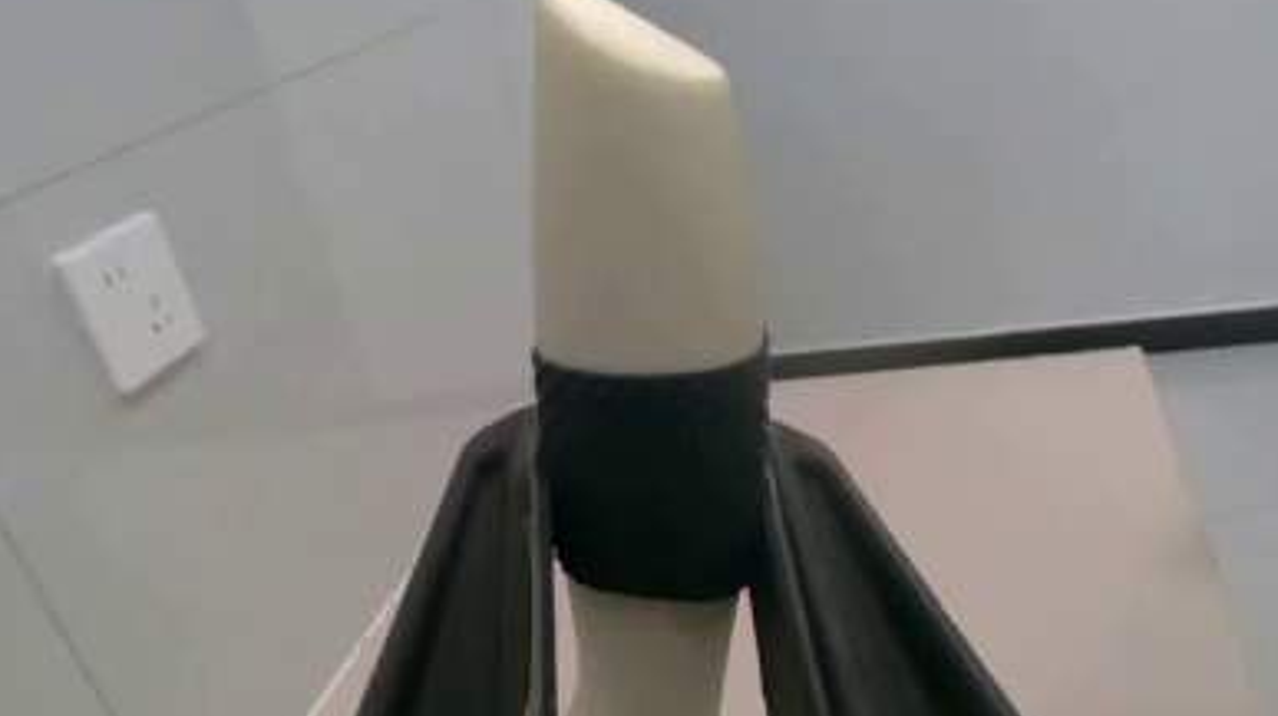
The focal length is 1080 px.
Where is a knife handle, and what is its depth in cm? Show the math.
Location: (642, 212)
Edge pixels: (538, 421), (766, 414)
Span in pixels = √((766 − 538)² + (421 − 414)²) = 228 px
Actual span ≈ 2.2 cm
Distance = focal length × actual span ÷ span in pixels = 1080 × 2.2 ÷ 228 = 10.4 cm
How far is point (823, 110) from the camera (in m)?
2.022
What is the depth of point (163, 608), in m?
0.634
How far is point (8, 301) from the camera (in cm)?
54.2
